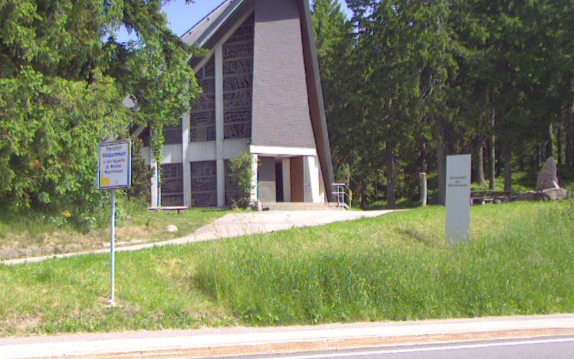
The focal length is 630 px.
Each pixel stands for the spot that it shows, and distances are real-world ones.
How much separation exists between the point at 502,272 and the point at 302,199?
1728cm

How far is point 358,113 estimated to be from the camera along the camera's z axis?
51.5 m

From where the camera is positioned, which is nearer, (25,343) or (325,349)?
(25,343)

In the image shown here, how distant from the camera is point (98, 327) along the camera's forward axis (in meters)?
9.66

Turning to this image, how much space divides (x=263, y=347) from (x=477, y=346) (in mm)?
3200

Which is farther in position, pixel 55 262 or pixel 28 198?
pixel 28 198

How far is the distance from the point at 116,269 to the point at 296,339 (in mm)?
4436

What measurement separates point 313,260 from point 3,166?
838 centimetres

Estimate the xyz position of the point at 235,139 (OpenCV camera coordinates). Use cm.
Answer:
(-285, -209, 3489)

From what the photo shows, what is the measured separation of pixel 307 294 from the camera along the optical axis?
12.4 meters

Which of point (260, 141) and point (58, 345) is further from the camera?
point (260, 141)

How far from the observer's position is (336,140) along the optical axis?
55091 mm

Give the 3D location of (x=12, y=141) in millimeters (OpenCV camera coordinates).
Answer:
(-6762, -956, 14956)

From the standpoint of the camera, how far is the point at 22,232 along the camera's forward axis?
15910mm

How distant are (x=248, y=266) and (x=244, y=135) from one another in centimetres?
2237

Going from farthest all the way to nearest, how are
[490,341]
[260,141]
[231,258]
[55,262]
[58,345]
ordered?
[260,141], [231,258], [55,262], [490,341], [58,345]

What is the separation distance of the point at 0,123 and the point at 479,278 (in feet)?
38.9

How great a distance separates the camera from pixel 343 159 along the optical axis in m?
57.4

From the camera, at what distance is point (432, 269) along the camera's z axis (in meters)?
14.9

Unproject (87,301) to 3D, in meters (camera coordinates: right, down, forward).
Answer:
(-3.30, 1.93, 10.09)

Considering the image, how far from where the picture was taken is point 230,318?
36.8ft

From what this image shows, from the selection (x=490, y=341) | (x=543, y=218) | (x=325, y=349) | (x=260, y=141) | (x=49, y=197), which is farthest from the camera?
(x=260, y=141)

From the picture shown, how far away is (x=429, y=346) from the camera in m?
9.67
